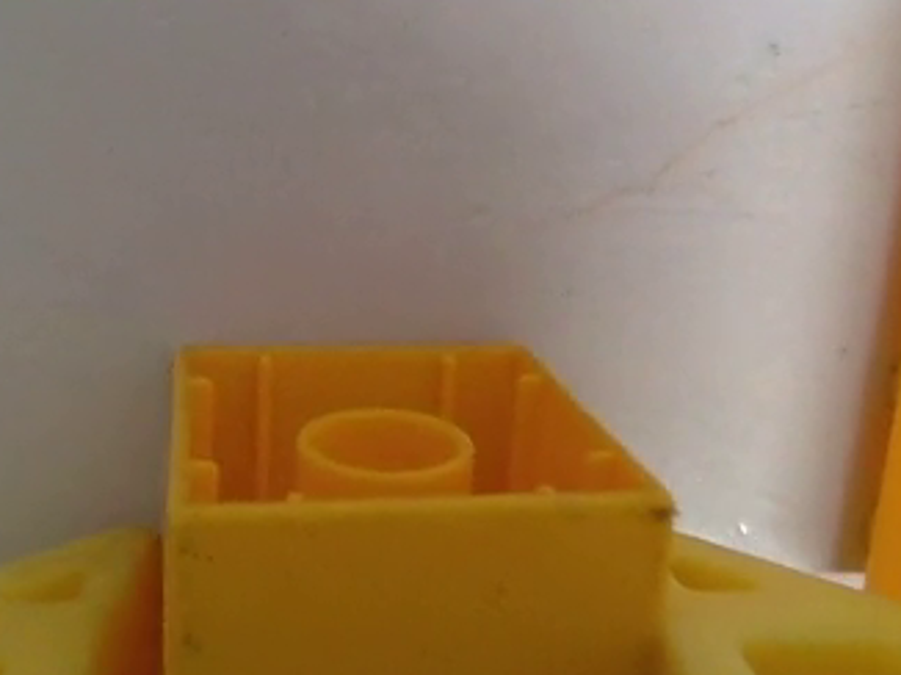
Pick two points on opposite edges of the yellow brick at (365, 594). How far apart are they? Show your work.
Real size ≈ 3.2 cm
Edge pixels: (164, 594), (661, 594)
Apparent size = 661 − 164 = 497 px
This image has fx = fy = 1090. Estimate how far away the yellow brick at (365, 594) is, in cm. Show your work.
Depth = focal length × real size / apparent size = 1090 × 3.2 / 497 = 7.0 cm
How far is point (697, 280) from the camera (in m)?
0.103
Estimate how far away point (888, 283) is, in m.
0.107
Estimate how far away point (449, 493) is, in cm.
7.6
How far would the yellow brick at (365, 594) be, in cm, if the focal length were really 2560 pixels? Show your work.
Depth = focal length × real size / apparent size = 2560 × 3.2 / 497 = 16.5 cm
